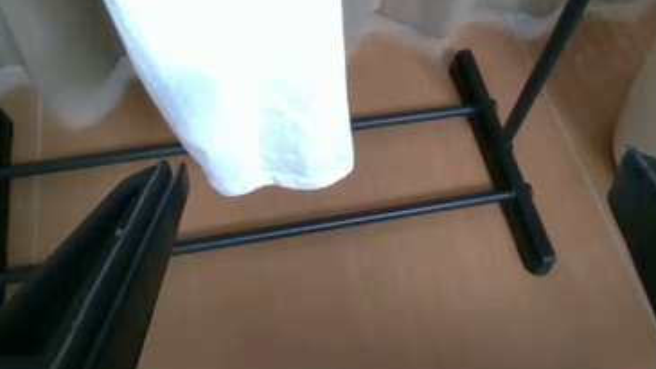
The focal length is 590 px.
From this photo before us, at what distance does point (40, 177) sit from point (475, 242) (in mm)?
646

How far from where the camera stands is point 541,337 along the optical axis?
77.4 centimetres

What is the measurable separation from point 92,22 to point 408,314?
61.7cm

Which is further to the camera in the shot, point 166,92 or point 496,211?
point 496,211

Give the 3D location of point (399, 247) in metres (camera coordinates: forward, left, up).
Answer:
(0.840, -0.104, -0.090)

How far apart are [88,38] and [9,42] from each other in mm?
125

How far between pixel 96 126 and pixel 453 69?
59.5 cm

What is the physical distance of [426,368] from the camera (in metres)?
0.750

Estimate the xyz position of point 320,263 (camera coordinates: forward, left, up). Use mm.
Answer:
(825, 9, -111)

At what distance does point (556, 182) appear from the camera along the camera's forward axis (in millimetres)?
908

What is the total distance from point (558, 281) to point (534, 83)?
0.281 metres

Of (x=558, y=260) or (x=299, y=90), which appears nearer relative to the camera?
(x=299, y=90)

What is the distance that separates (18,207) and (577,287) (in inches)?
31.68

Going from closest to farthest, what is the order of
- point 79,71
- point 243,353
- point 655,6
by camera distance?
1. point 243,353
2. point 79,71
3. point 655,6

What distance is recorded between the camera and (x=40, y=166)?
34.40 inches

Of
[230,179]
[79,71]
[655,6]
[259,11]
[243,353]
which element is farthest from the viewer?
[655,6]

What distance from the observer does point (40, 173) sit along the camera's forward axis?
2.867 feet

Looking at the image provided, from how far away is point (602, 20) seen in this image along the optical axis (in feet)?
3.641

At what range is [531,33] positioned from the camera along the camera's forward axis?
3.528ft

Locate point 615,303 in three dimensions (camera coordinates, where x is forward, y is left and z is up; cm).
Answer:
(80.3, -40.5, -16.7)

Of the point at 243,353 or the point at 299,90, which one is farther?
the point at 243,353

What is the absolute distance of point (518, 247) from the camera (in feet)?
2.765

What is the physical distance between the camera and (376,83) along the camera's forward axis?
3.289 feet
